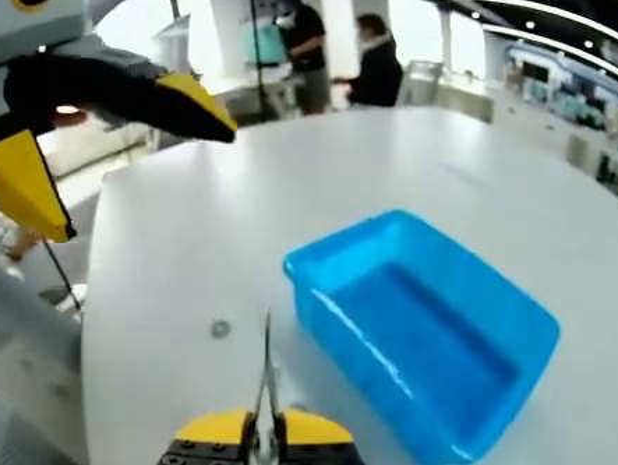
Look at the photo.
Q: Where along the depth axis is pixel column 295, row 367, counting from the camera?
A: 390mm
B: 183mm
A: B
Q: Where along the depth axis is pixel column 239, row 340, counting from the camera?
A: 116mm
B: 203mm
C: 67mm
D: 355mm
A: B
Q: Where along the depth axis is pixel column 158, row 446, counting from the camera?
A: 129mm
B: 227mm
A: A
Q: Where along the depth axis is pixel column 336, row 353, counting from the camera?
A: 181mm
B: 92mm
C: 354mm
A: A
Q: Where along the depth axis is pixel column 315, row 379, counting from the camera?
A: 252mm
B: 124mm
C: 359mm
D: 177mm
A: D
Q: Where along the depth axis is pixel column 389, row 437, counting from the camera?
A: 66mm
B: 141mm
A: B
